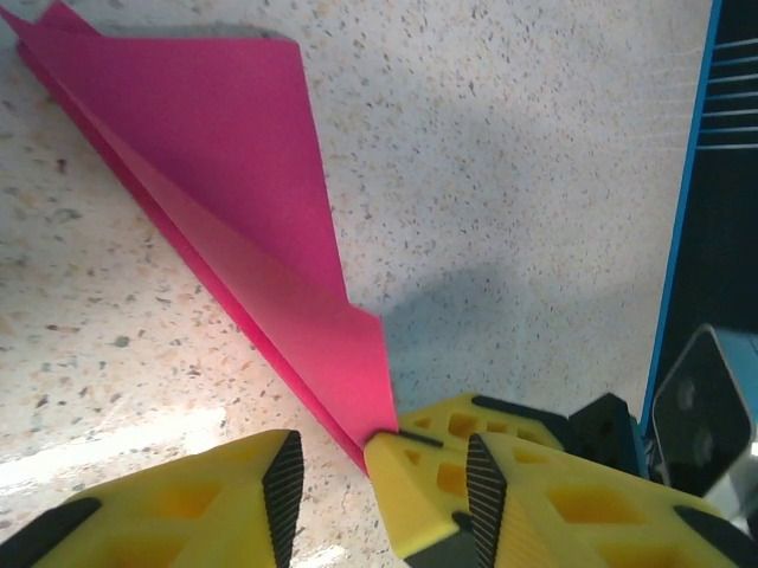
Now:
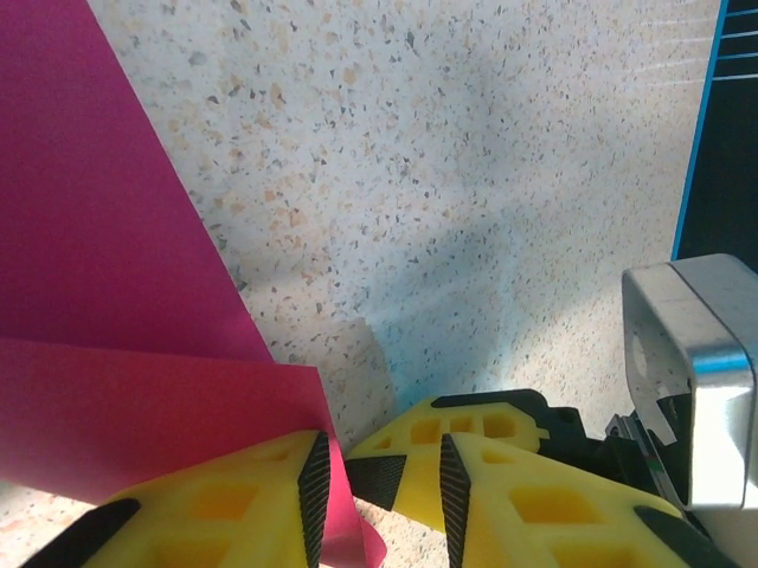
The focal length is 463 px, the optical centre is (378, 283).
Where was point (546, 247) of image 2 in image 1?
[555, 253]
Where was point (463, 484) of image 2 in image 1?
on the gripper
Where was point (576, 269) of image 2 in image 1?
[579, 278]
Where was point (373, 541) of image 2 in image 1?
hidden
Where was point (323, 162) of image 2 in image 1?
[419, 158]
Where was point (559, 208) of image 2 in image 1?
[566, 225]
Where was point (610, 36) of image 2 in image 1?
[605, 104]
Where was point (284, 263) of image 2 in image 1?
[392, 216]
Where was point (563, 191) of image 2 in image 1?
[569, 212]
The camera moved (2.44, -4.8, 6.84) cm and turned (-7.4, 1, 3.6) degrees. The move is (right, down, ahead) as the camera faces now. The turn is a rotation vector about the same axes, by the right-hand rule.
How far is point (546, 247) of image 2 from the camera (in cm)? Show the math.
Match in image 1: (555, 253)
Lens distortion: small
Without the rotation = (555, 253) rotated by (7.4, -1, -3.6) degrees = (545, 181)
Disparity in y = 181 - 247 = -66 px
Pixels from centre = 181 - 283 = -102 px
Depth = (focal length · move down - pixels from centre · move ahead) / disparity = (463 · (-4.8) - (-102) · 6.84) / (-66) = (-2222.4 - (-697.68)) / (-66) = -1524.72 / (-66) = 23.1 cm
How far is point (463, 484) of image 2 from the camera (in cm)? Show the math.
Match in image 1: it moves with the camera, so can't triangulate
Depth by eye ≈ 7.2 cm
